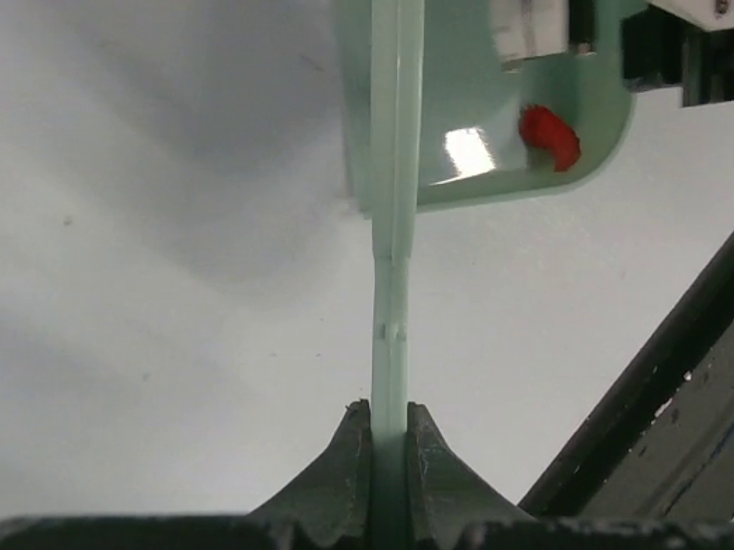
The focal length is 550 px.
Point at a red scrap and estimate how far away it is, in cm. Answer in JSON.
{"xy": [542, 129], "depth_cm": 25.1}
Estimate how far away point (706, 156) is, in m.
0.29
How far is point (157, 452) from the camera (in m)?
0.25
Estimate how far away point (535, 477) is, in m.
0.32
